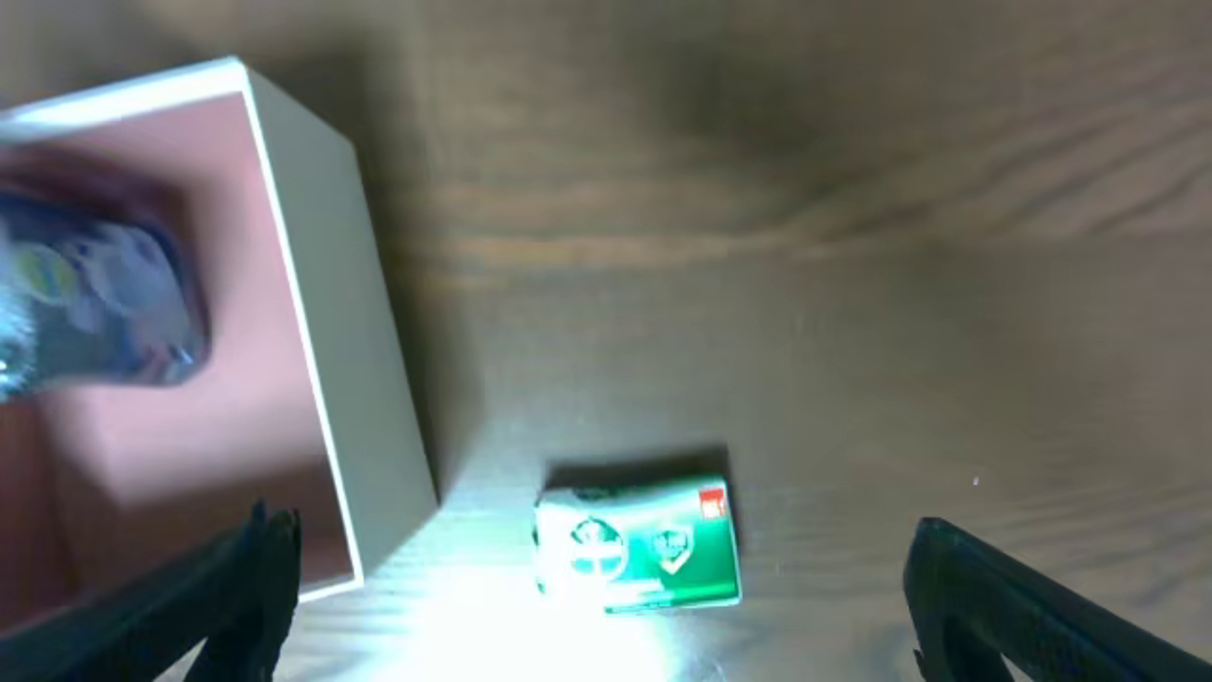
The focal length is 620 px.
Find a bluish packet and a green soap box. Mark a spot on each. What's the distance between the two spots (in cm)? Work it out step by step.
Bluish packet: at (103, 323), depth: about 24.4 cm
Green soap box: at (637, 542), depth: about 26.9 cm
Offset across the image: about 23.6 cm
Depth offset = 26.9 - 24.4 = 2.5 cm
Straight-line distance = sqrt(offset across the image^2 + depth offset^2) = sqrt(23.6^2 + 2.5^2) = 23.7 cm
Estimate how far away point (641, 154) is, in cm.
30.0
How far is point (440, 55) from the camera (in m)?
0.304
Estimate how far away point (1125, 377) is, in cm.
29.1
